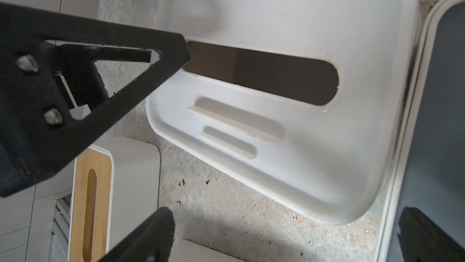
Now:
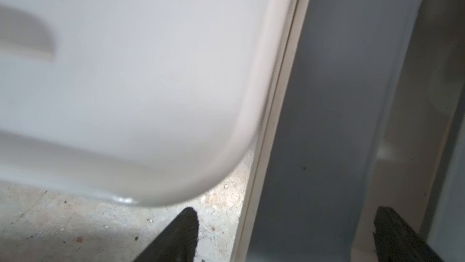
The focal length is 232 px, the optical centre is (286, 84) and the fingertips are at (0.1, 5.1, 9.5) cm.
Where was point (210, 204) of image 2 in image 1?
[354, 243]
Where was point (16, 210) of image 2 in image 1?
[241, 213]
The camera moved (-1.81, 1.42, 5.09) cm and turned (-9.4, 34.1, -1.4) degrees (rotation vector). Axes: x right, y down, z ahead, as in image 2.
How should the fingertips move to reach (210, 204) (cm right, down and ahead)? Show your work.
Same point in image 1: (354, 243)
Lens distortion: small, but non-square pixels can throw off triangulation
Estimated depth ≈ 15.2 cm
Right of the camera ≈ -4.9 cm
Down from the camera ≈ 7.3 cm
Offset = (right, down, depth) − fingertips = (-4.9, 7.3, 15.2) − (0.1, 5.1, 9.5) = (-5.0, 2.2, 5.7) cm
Between the fingers? no
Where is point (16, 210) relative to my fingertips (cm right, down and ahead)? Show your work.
Same point in image 1: (241, 213)
Lens distortion: small
Without the rotation = (241, 213) rotated by (9.4, -34.1, 1.4) degrees = (64, 199)
Disparity in x = 64 − 16 = 48 px
Pixels from centre = 64 − 286 = -222 px
Depth = (focal length × move right − pixels from centre × move ahead) / disparity = (232 × (-1.81) − (-222) × 5.09) / 48 = (-419.92 − (-1129.98)) / 48 = 710.06 / 48 = 14.8 cm
Right of the camera ≈ -17.3 cm
Down from the camera ≈ 7.5 cm
Offset = (right, down, depth) − fingertips = (-17.3, 7.5, 14.8) − (0.1, 5.1, 9.5) = (-17.4, 2.4, 5.3) cm
Between the fingers? no
